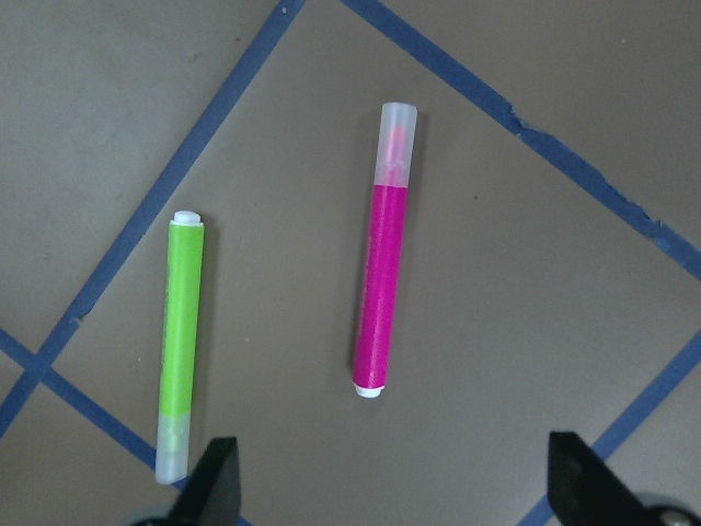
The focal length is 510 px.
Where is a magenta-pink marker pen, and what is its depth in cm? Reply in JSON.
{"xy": [382, 278], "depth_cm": 22.3}
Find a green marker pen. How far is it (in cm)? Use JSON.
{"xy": [181, 351], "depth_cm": 23.9}
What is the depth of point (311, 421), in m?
0.250
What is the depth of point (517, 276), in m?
0.231
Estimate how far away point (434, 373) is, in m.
0.241
